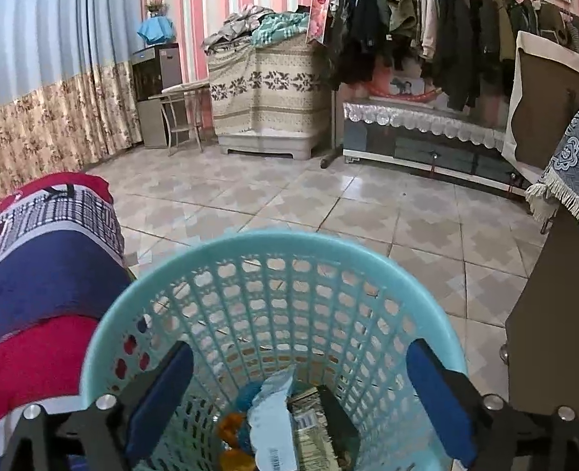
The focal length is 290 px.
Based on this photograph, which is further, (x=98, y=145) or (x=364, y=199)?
(x=98, y=145)

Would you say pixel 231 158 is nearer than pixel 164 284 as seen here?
No

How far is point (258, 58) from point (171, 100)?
3.510 feet

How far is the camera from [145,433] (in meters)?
0.062

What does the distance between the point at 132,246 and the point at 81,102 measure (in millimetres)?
1939

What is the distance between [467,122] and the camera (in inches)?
55.28

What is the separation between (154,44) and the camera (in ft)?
6.804

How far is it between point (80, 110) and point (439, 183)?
295.9 cm

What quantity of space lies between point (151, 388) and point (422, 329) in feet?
0.571

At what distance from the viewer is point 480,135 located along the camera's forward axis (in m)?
1.369

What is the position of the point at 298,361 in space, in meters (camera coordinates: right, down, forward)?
(0.011, 0.150, 0.330)

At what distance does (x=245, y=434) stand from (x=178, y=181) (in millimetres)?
1727

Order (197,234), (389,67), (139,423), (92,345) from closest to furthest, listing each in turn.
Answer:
(139,423) < (92,345) < (197,234) < (389,67)

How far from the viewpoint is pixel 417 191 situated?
149.3 centimetres

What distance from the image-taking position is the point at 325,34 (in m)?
1.364

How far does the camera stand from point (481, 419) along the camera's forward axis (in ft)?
0.185

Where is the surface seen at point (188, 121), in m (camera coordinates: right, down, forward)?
(-0.931, -1.061, 2.456)

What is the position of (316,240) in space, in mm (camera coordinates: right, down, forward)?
(23, 4, 251)

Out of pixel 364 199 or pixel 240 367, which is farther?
pixel 364 199

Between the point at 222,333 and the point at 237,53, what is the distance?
188.3cm

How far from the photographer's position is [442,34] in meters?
1.093

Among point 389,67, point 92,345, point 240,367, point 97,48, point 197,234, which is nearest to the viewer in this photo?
point 92,345

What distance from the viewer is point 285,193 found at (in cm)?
149.9
